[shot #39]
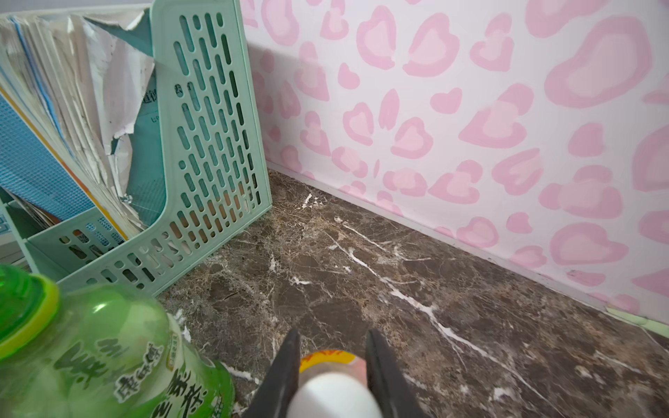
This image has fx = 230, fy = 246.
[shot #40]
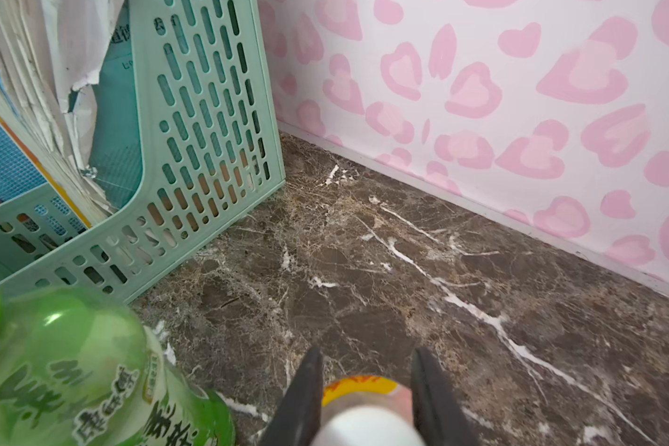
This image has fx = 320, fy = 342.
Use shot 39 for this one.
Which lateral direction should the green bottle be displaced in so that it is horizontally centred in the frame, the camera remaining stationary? Right.
